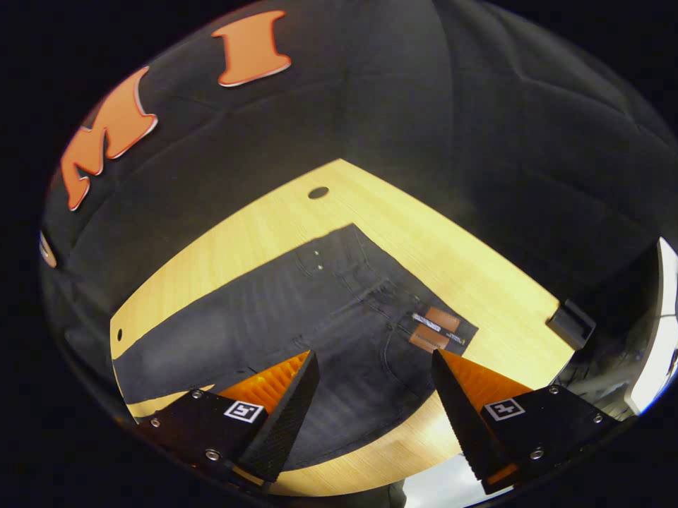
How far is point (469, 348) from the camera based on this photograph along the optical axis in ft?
0.72

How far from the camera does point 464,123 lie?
44.6 cm

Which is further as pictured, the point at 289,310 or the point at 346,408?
the point at 289,310

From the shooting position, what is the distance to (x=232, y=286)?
38.6 cm

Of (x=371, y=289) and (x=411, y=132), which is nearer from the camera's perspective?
(x=371, y=289)

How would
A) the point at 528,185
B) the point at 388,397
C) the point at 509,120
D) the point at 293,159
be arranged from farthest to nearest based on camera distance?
1. the point at 293,159
2. the point at 528,185
3. the point at 509,120
4. the point at 388,397

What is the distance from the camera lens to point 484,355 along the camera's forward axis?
206 mm

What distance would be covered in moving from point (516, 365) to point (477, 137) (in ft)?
1.95

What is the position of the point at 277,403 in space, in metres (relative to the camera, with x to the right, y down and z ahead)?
(-0.031, 0.076, 0.079)

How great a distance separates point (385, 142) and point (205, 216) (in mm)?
590

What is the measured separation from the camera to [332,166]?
66.2cm

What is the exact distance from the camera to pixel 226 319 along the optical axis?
1.089ft

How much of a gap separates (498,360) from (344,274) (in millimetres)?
260

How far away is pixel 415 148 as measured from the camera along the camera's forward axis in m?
0.61

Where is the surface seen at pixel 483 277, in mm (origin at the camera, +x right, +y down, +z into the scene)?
(208, 39, 278)

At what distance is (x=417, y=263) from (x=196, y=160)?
20.61 inches

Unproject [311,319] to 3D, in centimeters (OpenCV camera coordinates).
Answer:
(-4.1, 10.4, 30.3)

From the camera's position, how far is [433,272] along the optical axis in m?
0.31

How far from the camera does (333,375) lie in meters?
0.24

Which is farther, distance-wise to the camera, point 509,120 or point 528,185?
point 528,185

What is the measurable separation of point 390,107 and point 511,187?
0.43m

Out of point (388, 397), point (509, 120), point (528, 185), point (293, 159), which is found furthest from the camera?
point (293, 159)

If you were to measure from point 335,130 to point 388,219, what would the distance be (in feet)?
1.14
